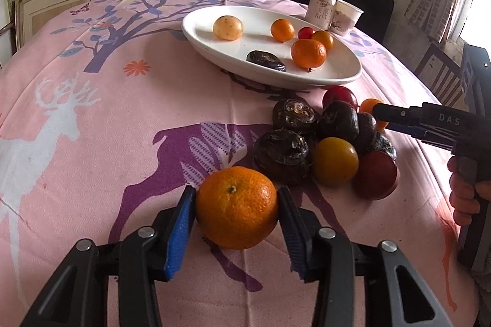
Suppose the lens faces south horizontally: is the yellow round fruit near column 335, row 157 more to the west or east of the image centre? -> west
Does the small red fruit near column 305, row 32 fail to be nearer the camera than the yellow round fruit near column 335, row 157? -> yes
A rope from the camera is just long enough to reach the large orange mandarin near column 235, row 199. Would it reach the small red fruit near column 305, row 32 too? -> no
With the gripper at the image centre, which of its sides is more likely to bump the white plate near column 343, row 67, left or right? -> right
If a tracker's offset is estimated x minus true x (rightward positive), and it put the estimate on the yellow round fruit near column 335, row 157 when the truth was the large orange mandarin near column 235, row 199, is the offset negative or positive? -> positive
